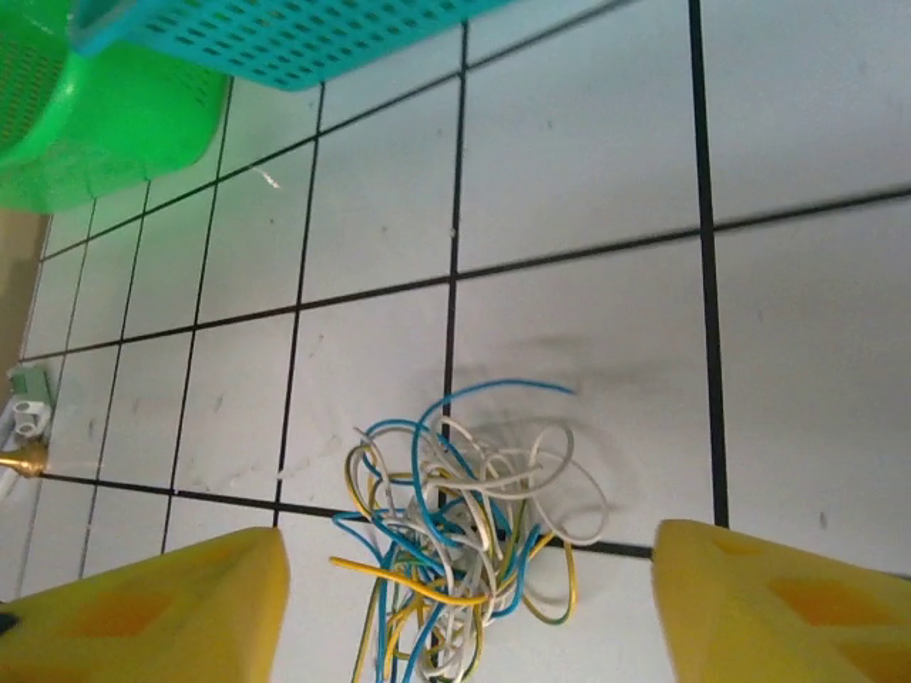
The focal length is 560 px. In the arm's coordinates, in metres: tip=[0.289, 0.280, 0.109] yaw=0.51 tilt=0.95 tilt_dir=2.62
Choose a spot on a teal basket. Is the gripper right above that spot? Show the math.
Teal basket: at (289, 46)
Where the gripper would land: (660, 537)
Error right in the picture ≈ -0.132 m
Error up in the picture ≈ 0.229 m
Picture right, in the arm's axes = (cos(yaw), sin(yaw)) = (cos(0.51), sin(0.51)) = (0.873, 0.488)
Picture up, in the arm's axes = (-sin(yaw), cos(yaw)) = (-0.488, 0.873)
Move = error right * picture right + error up * picture up = -0.132 * (0.873, 0.488) + 0.229 * (-0.488, 0.873) = (-0.227, 0.136) m
New position = tip + move = (0.289, 0.280) + (-0.227, 0.136) = (0.062, 0.416) m
Length of the move = sqrt((-0.227)^2 + 0.136^2) = 0.265 m
Lined up (within 0.02 m)? 0.265 >= 0.02, so no
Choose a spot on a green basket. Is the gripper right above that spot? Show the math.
Green basket: at (116, 120)
Where the gripper would land: (660, 537)
Error right in the picture ≈ -0.259 m
Error up in the picture ≈ 0.233 m
Picture right, in the arm's axes = (cos(yaw), sin(yaw)) = (cos(0.51), sin(0.51)) = (0.873, 0.488)
Picture up, in the arm's axes = (-sin(yaw), cos(yaw)) = (-0.488, 0.873)
Move = error right * picture right + error up * picture up = -0.259 * (0.873, 0.488) + 0.233 * (-0.488, 0.873) = (-0.340, 0.077) m
New position = tip + move = (0.289, 0.280) + (-0.340, 0.077) = (-0.051, 0.357) m
Length of the move = sqrt((-0.340)^2 + 0.077^2) = 0.349 m
Lined up (within 0.02 m)? 0.349 >= 0.02, so no
